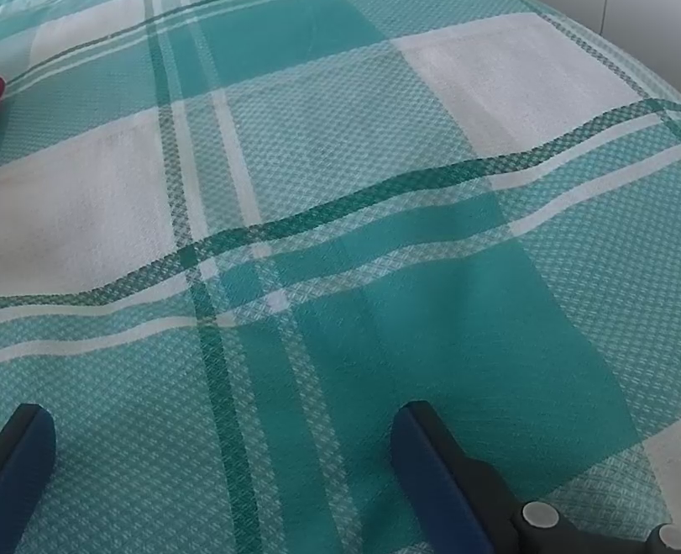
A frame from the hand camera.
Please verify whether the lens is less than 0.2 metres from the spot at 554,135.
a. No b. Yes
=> b
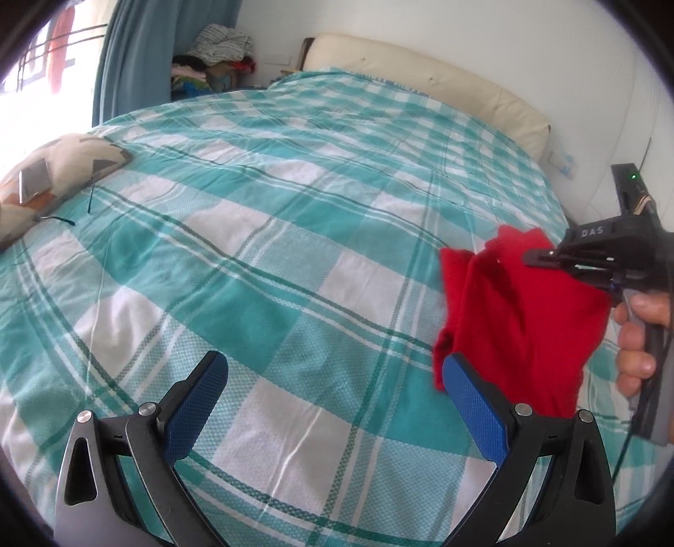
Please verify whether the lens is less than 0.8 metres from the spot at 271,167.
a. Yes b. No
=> a
